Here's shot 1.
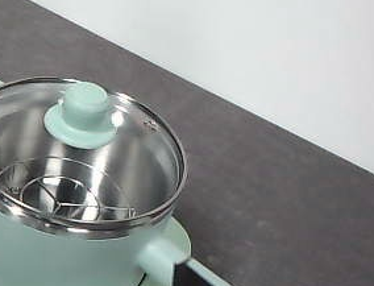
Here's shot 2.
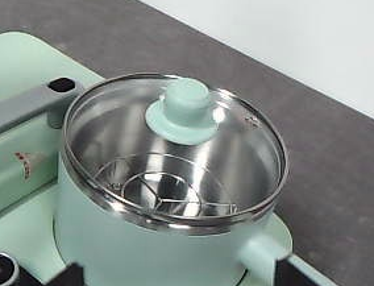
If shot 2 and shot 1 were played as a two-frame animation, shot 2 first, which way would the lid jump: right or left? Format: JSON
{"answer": "left"}
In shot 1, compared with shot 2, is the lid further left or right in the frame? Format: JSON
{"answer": "left"}
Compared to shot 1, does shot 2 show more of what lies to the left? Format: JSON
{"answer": "yes"}
